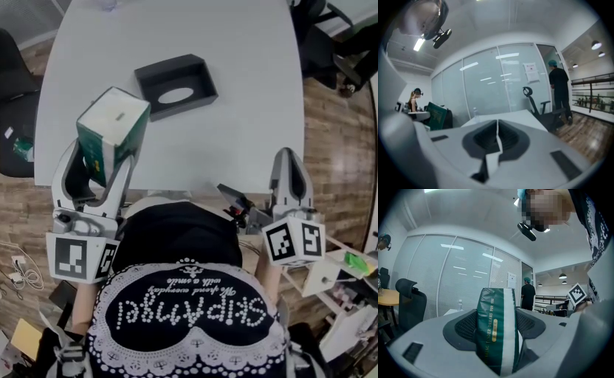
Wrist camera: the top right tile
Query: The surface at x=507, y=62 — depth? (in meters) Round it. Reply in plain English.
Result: Estimated at 1.2 metres.
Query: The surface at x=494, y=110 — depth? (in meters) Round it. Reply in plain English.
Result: Estimated at 1.3 metres.
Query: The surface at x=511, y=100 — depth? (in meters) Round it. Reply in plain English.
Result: Estimated at 1.2 metres.
